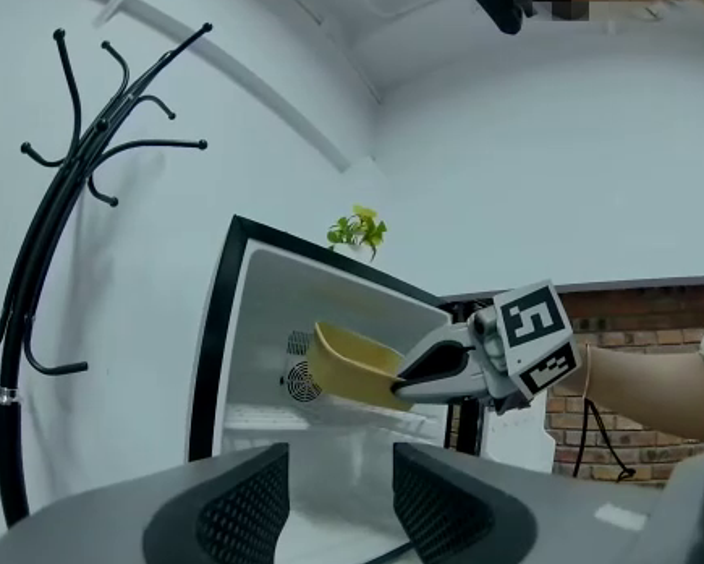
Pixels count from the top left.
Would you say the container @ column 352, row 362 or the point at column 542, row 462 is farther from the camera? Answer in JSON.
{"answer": "point at column 542, row 462"}
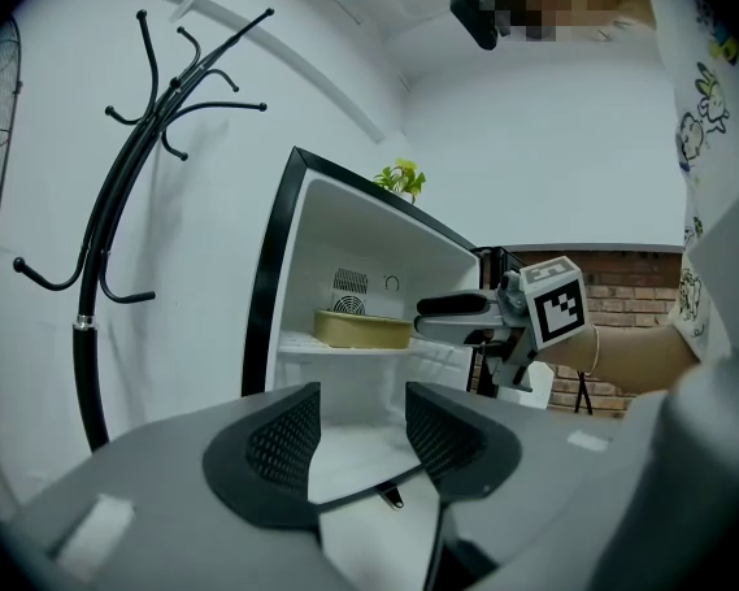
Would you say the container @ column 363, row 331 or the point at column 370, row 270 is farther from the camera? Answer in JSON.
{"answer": "point at column 370, row 270"}
